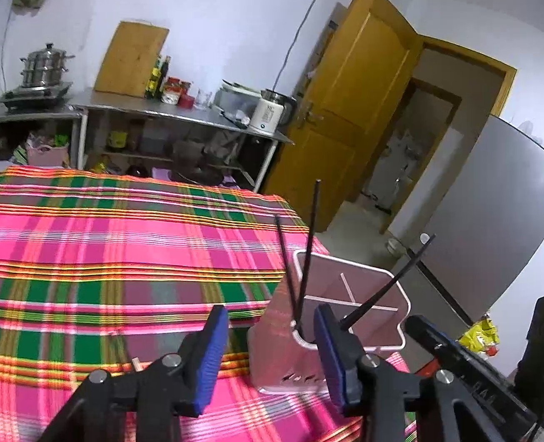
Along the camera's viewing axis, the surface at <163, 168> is 141 cm out.
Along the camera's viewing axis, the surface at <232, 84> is 129 cm out.
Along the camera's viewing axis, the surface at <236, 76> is 144 cm out.
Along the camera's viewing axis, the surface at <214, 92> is 144 cm out.
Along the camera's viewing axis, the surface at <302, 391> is 26 cm out.
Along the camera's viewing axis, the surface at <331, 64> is 128 cm out.
